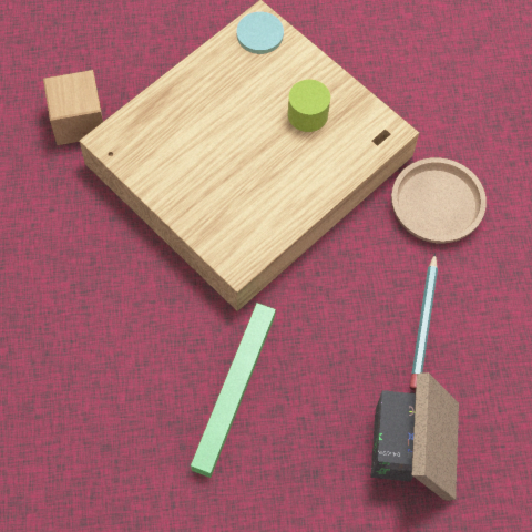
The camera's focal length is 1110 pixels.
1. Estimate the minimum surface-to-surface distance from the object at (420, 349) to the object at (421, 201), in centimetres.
0.9cm
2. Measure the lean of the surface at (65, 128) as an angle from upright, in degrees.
0 deg
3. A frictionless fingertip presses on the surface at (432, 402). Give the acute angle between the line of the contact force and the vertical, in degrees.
61 deg
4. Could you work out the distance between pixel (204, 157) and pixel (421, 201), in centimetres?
19.4cm
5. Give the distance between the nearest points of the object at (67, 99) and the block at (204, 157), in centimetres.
0.8cm
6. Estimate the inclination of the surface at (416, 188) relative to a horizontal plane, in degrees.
0 deg
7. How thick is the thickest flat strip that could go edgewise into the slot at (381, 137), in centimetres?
0.8cm
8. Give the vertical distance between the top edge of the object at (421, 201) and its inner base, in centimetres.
0.9cm
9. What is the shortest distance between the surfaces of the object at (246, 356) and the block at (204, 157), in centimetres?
1.0cm
